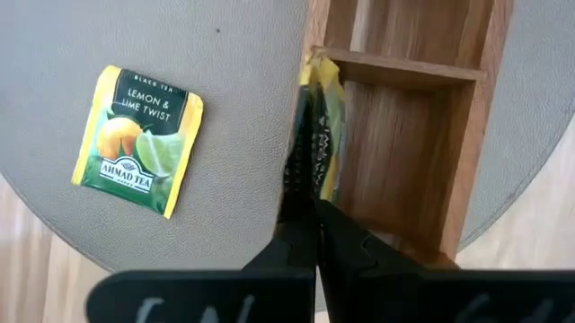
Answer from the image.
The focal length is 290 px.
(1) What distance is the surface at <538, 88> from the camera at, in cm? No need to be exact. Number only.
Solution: 16
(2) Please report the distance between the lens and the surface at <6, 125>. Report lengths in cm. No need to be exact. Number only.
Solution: 18
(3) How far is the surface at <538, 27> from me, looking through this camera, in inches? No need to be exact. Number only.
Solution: 6
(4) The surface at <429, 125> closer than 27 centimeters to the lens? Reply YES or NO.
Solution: YES.
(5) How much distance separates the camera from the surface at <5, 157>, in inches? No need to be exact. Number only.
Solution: 7
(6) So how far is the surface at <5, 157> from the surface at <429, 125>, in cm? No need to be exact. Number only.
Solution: 26
